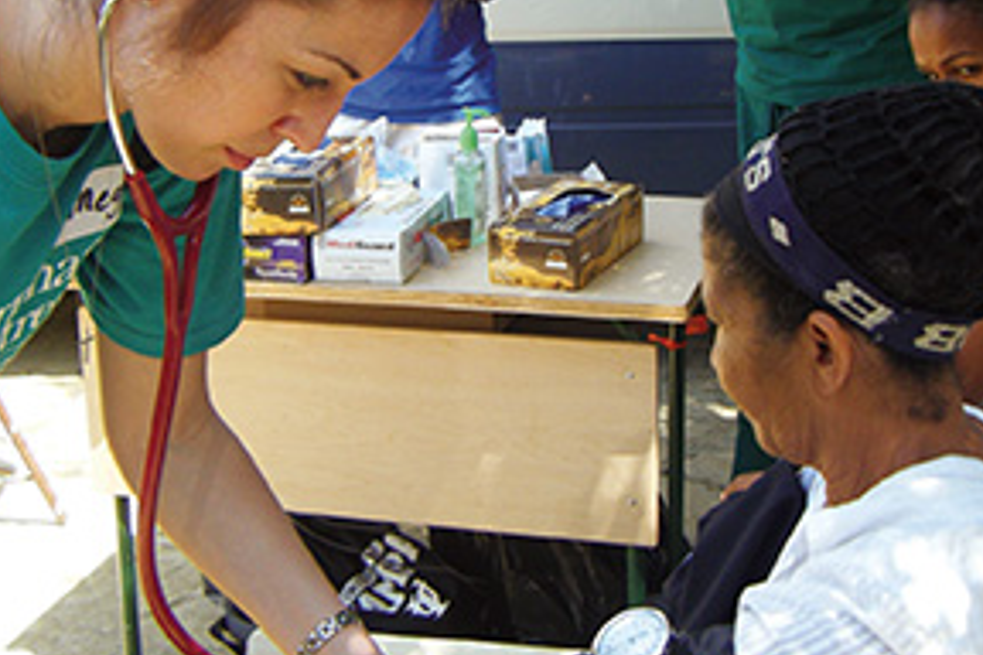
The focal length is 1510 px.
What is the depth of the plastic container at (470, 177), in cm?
305.5
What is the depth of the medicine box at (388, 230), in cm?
279.9
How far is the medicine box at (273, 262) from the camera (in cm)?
281.8
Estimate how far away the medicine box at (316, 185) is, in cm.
281.8
